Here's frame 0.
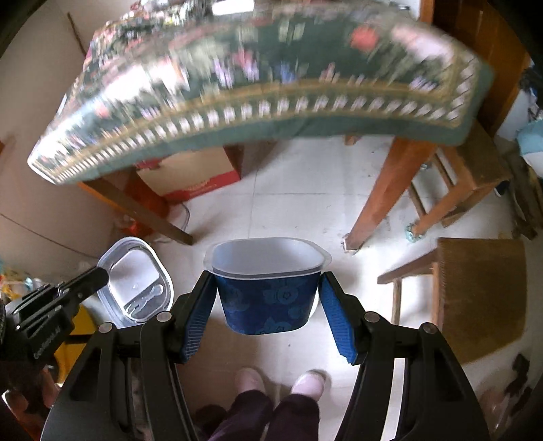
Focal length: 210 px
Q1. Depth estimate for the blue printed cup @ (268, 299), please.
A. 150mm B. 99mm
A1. B

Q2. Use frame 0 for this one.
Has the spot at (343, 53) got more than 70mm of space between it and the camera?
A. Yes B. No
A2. A

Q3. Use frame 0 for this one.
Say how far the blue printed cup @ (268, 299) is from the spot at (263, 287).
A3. 8mm

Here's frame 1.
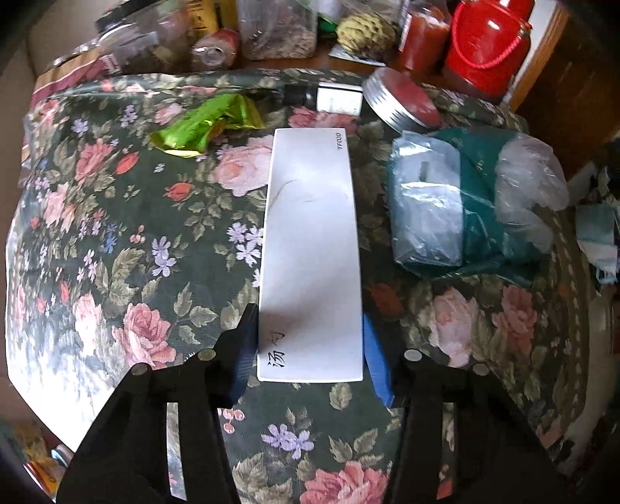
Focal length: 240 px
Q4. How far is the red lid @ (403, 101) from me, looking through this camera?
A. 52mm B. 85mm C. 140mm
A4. C

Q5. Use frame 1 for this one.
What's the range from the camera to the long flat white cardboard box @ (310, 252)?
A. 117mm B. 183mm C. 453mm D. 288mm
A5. A

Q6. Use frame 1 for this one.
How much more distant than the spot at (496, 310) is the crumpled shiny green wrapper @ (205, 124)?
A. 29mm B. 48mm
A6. A

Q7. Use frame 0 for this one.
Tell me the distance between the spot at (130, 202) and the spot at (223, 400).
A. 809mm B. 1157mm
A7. A

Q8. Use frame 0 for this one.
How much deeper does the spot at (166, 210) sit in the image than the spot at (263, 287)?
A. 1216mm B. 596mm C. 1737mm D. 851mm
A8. D

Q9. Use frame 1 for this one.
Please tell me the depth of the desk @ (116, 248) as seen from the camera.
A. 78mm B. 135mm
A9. B

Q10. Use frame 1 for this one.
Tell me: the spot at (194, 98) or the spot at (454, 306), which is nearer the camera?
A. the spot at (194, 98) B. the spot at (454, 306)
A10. B

